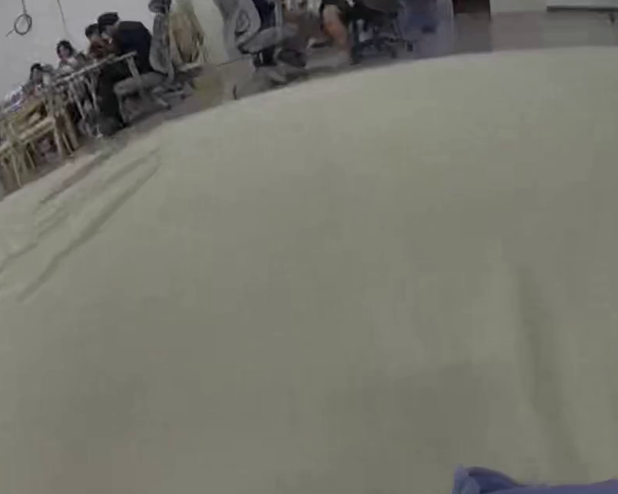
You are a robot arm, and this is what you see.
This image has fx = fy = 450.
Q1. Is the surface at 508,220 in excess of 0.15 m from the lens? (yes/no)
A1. yes

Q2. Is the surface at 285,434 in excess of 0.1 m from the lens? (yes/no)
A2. yes

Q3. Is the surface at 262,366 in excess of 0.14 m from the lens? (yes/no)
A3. yes

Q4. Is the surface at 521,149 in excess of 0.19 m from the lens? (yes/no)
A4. yes

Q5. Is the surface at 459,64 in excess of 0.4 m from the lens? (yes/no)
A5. yes

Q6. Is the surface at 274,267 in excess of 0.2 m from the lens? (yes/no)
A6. yes

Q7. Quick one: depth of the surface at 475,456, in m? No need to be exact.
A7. 0.19

